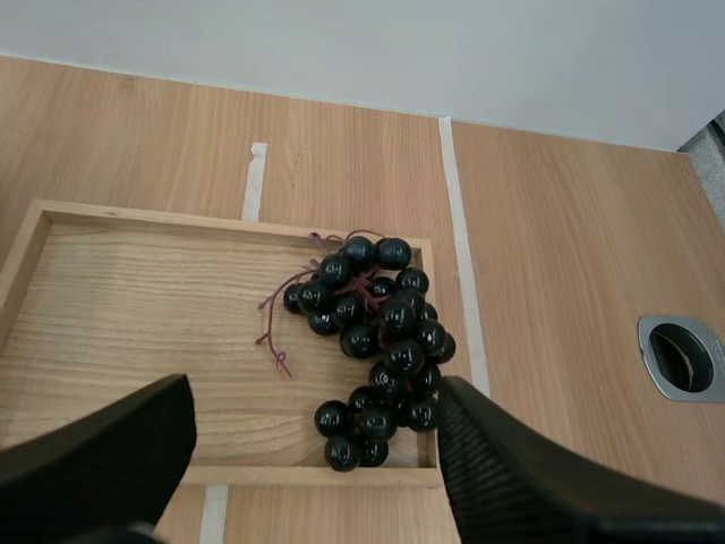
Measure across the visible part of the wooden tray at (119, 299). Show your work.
Actual size ≈ 15.7 cm
Edges: (210, 483), (236, 222)
Size in pixels = √((236 − 210)² + (483 − 222)²) = 262 px
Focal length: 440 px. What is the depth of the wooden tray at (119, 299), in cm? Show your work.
Distance = focal length × actual size / size in pixels = 440 × 15.7 / 262 = 26.4 cm
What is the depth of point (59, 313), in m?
0.26
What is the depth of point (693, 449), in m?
0.30
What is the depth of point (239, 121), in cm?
36.1
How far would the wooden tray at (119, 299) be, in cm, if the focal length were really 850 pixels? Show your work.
Distance = focal length × actual size / size in pixels = 850 × 15.7 / 262 = 50.9 cm
